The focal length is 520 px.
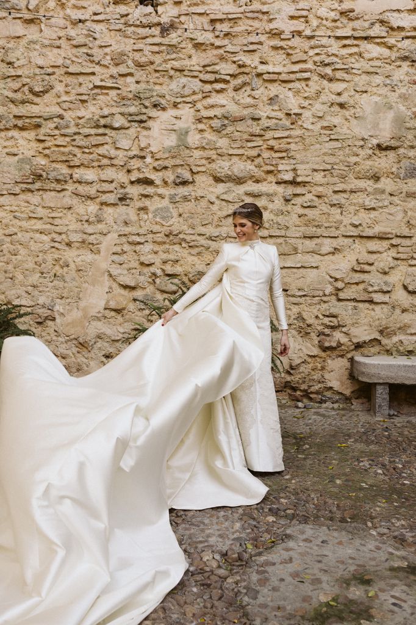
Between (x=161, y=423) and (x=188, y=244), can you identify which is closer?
(x=161, y=423)

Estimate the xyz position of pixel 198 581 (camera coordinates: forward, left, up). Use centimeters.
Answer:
(237, 4, -122)

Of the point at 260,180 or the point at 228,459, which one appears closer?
the point at 228,459

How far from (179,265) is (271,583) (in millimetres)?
3615

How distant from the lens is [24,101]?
5461 mm

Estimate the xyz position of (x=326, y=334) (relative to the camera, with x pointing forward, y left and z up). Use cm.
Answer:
(539, -122, -22)

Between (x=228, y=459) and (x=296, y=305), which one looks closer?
(x=228, y=459)

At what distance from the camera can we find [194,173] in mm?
5445

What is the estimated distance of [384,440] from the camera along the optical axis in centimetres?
439

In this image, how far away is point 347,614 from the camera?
212 centimetres

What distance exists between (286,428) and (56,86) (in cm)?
415

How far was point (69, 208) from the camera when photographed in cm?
551

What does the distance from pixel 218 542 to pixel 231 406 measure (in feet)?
3.17

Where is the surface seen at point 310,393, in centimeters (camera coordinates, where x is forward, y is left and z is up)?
(548, -108, -85)

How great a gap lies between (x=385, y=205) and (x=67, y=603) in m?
4.64

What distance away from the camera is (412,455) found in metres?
4.08

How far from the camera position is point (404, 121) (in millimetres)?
5258

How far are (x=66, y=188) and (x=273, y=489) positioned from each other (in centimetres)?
374

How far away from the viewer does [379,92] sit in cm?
527

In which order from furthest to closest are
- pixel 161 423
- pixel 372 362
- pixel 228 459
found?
1. pixel 372 362
2. pixel 228 459
3. pixel 161 423

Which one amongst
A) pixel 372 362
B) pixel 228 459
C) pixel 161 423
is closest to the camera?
pixel 161 423

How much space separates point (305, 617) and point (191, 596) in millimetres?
486

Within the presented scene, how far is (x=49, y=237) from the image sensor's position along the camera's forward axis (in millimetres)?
5527
